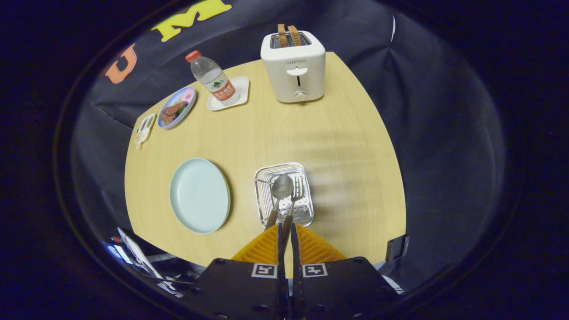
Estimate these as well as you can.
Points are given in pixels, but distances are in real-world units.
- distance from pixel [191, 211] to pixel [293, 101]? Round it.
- 41 centimetres
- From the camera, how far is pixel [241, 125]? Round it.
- 36 centimetres
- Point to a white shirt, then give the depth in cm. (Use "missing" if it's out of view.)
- missing
